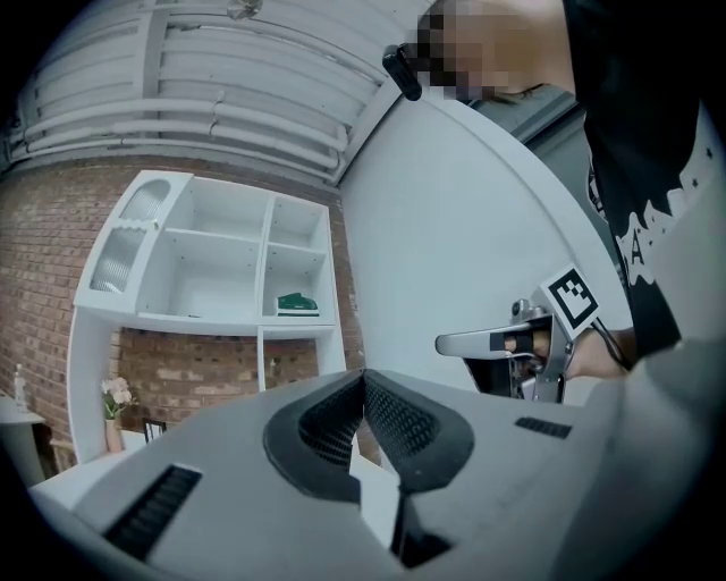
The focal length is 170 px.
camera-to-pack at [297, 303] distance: 0.620 meters
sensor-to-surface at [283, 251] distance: 0.669 meters
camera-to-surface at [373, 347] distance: 0.951 meters
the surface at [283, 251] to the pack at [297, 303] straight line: 0.235 meters
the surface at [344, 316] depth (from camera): 1.037 meters
